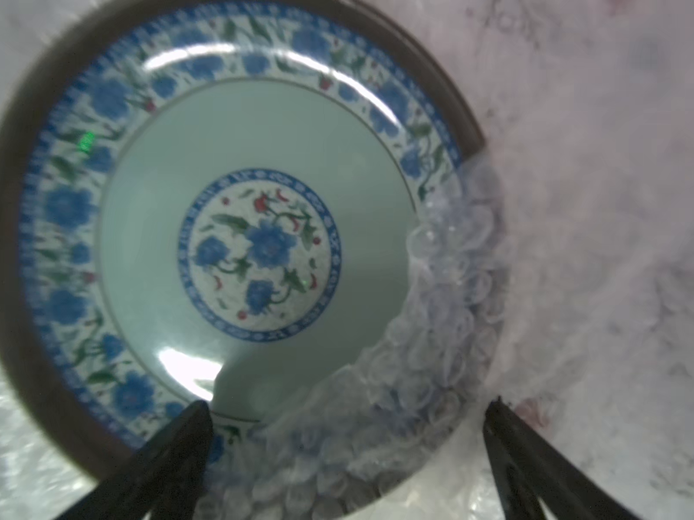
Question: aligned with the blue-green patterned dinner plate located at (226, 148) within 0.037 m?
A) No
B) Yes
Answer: A) No

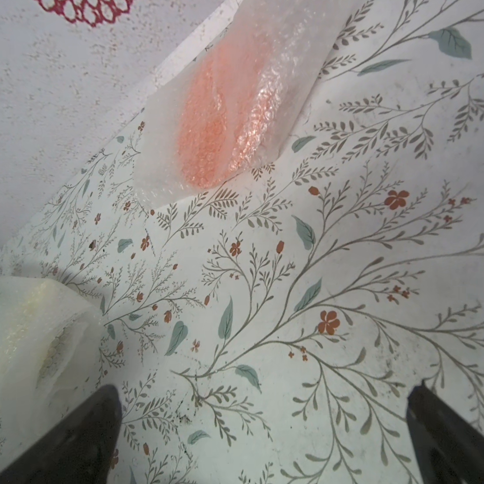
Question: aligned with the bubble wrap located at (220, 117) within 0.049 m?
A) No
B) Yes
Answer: A) No

